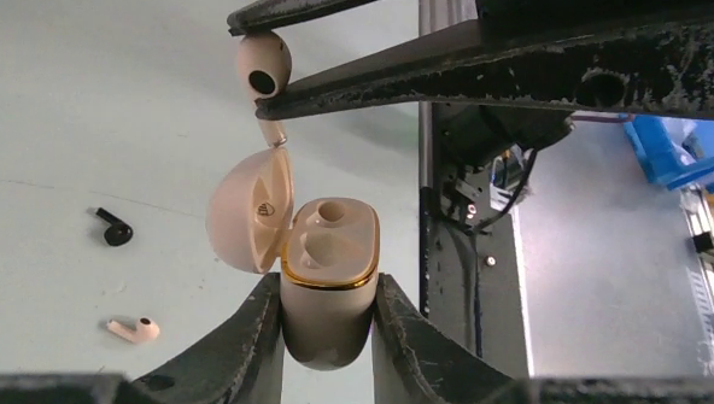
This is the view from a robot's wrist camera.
pixel column 637, row 350 distance from lens: 60.0cm.
pixel column 124, row 197 ↔ pixel column 287, row 57 distance: 27.8cm.
distance camera to pixel column 0, row 274: 30.1cm.
